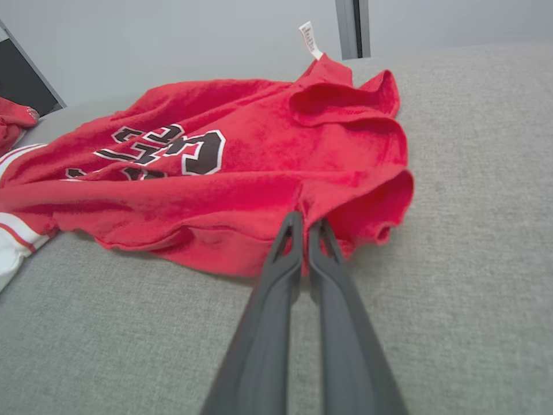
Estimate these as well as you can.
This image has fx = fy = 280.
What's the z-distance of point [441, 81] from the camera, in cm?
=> Close to 23.9cm.
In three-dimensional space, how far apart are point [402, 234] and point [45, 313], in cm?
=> Roughly 22.1cm in a straight line.
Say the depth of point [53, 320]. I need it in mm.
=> It's roughly 182mm from the lens.
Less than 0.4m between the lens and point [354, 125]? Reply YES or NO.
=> YES.
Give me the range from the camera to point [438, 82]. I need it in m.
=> Looks like 0.241m.
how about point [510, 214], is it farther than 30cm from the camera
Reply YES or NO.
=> NO.
